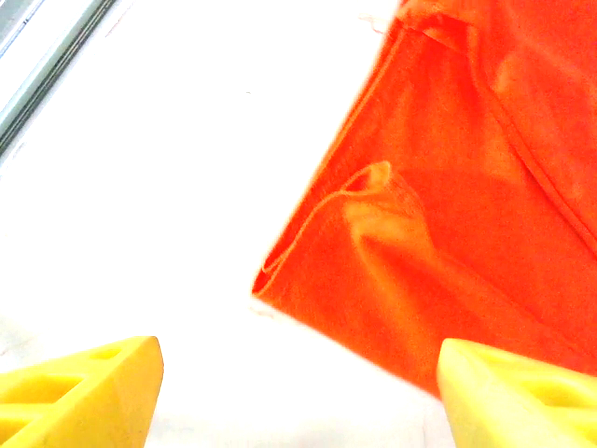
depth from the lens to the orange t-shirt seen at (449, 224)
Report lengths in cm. Depth: 19.8 centimetres.
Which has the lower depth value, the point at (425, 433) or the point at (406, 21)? The point at (406, 21) is in front.
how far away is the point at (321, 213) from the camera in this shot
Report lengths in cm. 16.4 centimetres, roughly.
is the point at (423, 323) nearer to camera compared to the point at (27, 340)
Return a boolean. False
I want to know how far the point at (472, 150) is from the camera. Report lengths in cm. Its depth is about 19.9 centimetres.
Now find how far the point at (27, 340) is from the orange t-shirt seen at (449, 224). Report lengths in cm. That's roughly 20.1 centimetres.
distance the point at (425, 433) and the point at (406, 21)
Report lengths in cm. approx 23.2 centimetres
